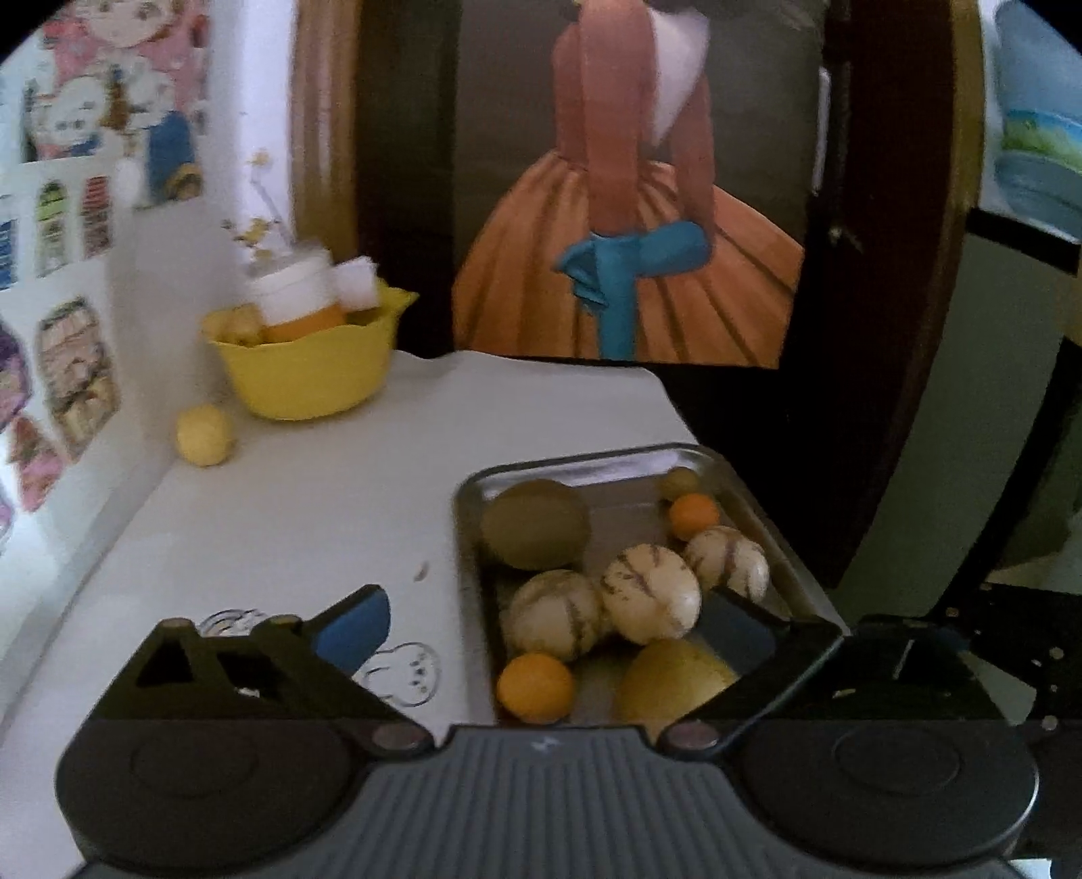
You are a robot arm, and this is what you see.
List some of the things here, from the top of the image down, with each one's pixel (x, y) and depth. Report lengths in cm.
white plastic jar: [295, 295]; 38.3 cm
yellow round fruit: [214, 326]; 40.2 cm
yellow round fruit: [245, 327]; 40.3 cm
yellow basket: [331, 371]; 40.0 cm
yellow round fruit: [205, 437]; 35.0 cm
metal tray: [619, 489]; 36.7 cm
orange fruit: [690, 514]; 30.6 cm
brown kiwi fruit: [537, 525]; 28.2 cm
striped white melon: [720, 555]; 25.3 cm
striped white melon: [649, 594]; 22.3 cm
striped white melon: [559, 614]; 23.0 cm
yellow round fruit: [667, 680]; 18.1 cm
orange fruit: [535, 688]; 20.4 cm

